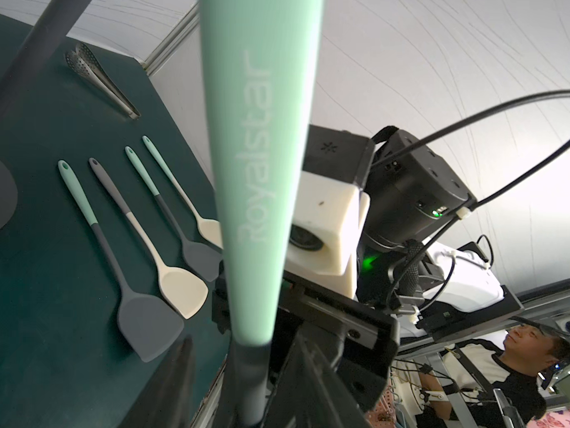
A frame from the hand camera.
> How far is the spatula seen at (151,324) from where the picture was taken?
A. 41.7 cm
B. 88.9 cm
A
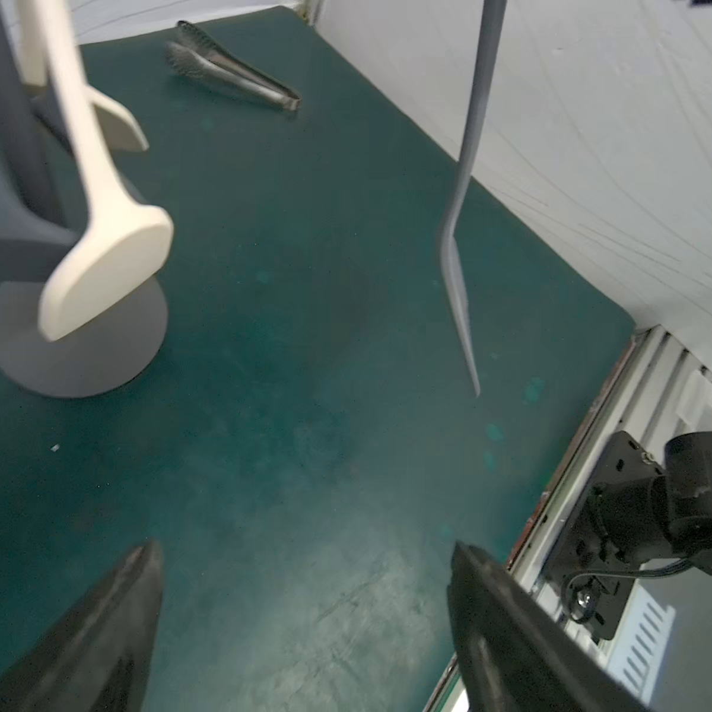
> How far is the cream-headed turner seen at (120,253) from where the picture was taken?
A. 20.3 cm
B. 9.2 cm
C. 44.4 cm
A
